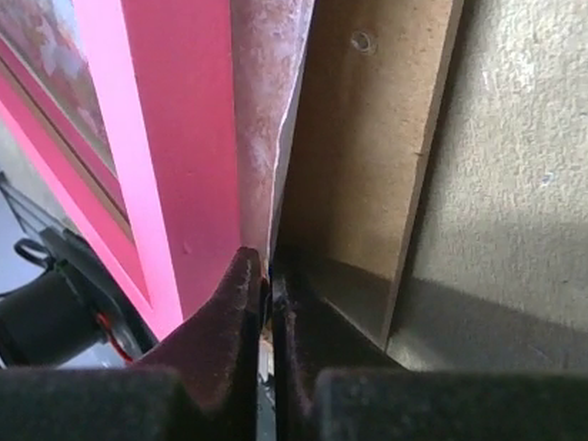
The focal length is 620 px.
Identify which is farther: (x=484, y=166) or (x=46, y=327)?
(x=46, y=327)

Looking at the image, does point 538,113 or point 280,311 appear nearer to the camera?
point 538,113

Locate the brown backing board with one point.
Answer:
[386,59]

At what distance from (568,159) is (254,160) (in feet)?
0.220

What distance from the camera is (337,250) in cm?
13.0

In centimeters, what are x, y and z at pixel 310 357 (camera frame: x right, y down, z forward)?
(0.2, 1.8, 8.3)

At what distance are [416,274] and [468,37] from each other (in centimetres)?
5.1

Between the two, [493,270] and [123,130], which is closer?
[493,270]

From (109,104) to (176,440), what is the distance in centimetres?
10.0

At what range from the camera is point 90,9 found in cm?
10.7

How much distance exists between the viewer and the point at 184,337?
0.091m

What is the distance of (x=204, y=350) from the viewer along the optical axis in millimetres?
85

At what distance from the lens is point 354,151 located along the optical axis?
10.9 centimetres

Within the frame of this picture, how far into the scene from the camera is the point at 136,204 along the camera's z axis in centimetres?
14.1

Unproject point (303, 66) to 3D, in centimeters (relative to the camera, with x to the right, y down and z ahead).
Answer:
(0.1, -2.6, 10.4)

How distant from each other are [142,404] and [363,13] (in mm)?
72

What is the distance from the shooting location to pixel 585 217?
0.081 meters

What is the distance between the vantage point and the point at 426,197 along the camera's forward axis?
0.341 feet
